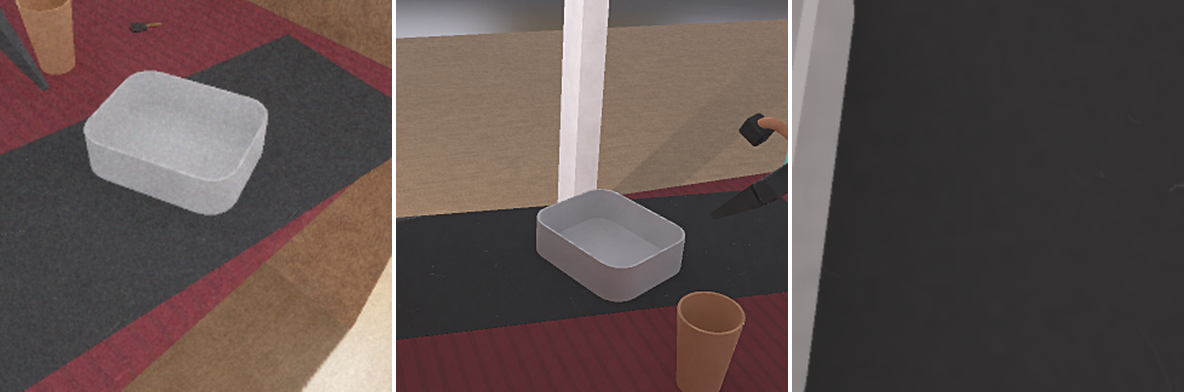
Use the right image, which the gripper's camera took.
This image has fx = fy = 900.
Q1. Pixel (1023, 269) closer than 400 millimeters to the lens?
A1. Yes.

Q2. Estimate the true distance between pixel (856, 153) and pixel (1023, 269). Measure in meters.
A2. Looks like 0.056 meters.

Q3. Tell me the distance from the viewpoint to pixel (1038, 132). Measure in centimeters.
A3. The camera is 25.2 centimeters from pixel (1038, 132).

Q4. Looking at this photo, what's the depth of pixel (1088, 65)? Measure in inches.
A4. Maybe 10.5 inches.

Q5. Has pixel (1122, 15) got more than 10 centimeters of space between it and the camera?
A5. Yes.

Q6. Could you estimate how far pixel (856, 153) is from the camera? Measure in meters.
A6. About 0.244 meters.

